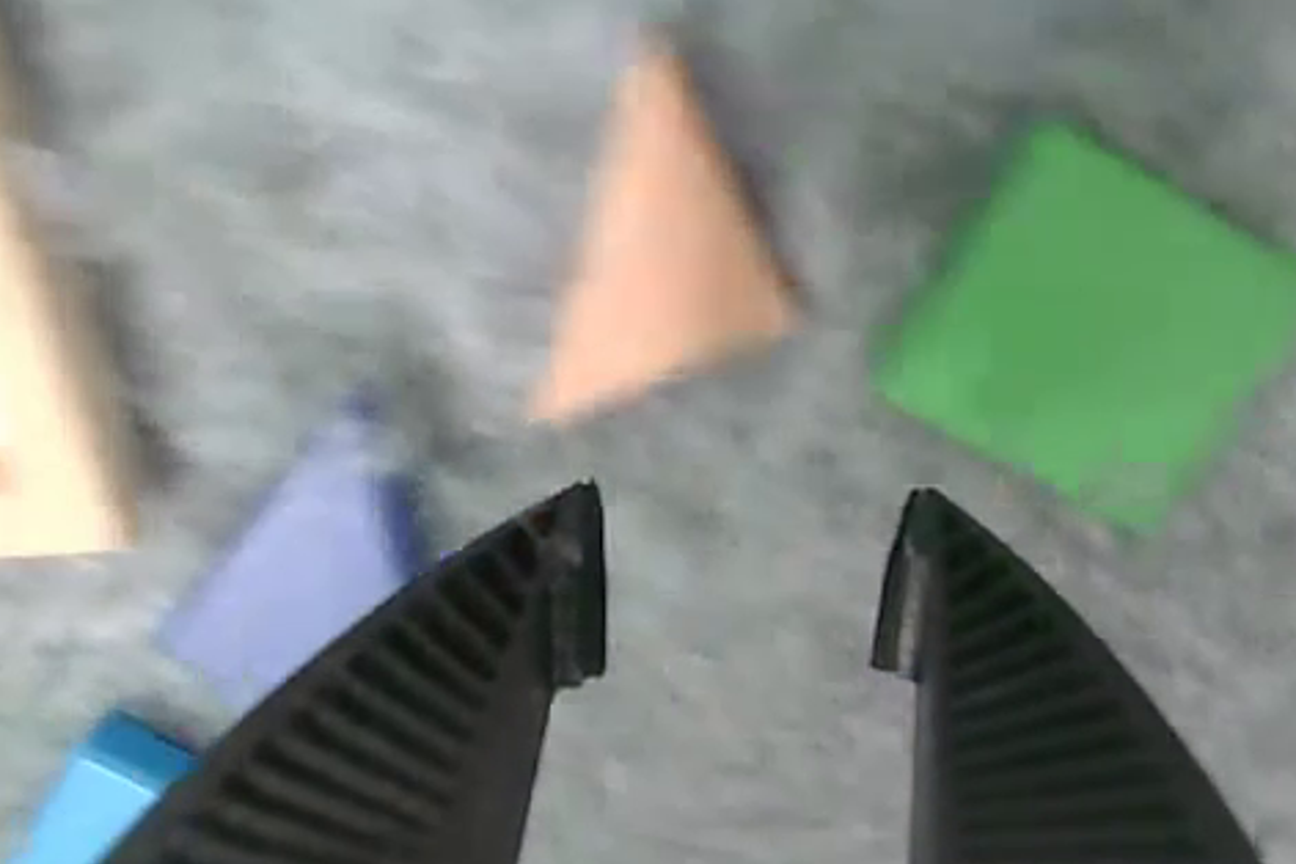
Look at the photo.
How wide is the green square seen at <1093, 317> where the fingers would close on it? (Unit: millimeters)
36 mm
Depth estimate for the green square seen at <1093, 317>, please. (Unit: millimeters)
133 mm
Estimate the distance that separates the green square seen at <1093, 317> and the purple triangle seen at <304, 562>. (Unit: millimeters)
99 mm
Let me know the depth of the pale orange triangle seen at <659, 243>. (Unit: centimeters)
13.6 cm
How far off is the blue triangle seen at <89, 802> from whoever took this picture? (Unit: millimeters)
172 mm
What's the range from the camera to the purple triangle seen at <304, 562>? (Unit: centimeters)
15.6 cm
